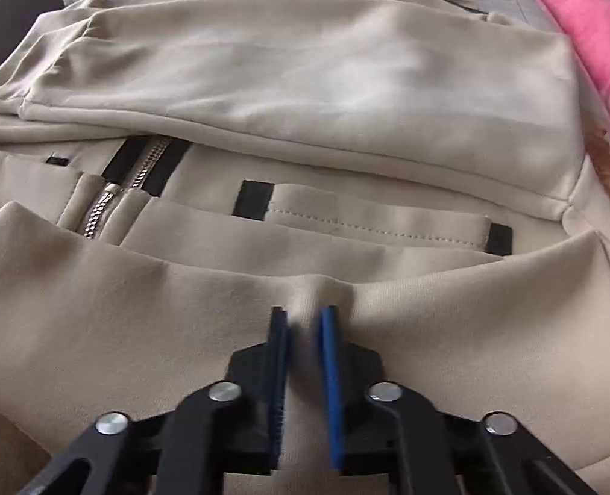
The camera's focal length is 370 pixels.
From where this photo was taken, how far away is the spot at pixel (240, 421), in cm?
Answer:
Around 7.2 centimeters.
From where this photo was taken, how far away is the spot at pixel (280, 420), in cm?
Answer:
Around 7.5 centimeters.
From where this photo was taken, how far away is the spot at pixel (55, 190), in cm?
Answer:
Around 16.1 centimeters.
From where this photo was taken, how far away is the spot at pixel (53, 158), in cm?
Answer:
Around 18.1 centimeters.
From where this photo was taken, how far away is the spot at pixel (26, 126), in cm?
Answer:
Around 19.0 centimeters.
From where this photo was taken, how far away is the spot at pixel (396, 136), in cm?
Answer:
Around 15.3 centimeters.
